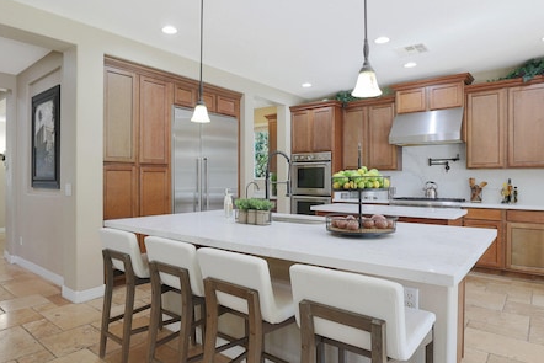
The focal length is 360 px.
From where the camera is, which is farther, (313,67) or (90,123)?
(313,67)

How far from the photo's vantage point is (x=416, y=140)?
5.11 meters

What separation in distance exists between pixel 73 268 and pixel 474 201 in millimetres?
4998

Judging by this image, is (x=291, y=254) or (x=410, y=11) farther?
(x=410, y=11)

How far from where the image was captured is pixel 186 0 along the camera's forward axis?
2976 millimetres

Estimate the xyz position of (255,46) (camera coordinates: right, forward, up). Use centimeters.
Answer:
(-20, 406, 151)

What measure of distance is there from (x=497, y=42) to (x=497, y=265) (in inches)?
101

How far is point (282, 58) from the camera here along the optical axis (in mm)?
4505

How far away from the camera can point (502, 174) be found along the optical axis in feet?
16.4

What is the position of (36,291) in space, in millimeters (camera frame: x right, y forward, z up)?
(-2525, 3646, -1172)

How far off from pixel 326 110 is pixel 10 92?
4608mm

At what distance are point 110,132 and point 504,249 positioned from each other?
4709 millimetres

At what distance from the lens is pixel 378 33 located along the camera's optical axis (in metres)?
3.76

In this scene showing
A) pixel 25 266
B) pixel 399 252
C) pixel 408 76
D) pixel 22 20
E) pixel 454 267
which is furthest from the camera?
pixel 408 76

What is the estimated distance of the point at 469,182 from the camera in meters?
5.18

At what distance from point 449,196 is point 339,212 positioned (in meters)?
2.28

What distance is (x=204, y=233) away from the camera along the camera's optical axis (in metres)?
2.07

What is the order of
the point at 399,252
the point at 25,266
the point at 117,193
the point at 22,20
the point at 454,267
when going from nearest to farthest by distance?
the point at 454,267
the point at 399,252
the point at 22,20
the point at 117,193
the point at 25,266

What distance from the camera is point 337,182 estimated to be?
6.82 ft

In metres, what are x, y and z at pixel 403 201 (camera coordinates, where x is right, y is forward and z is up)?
(1.83, 5.17, -0.28)

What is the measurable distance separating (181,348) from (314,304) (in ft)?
3.03

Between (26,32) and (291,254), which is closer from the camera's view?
(291,254)

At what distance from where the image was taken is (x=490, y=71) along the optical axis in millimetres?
5112
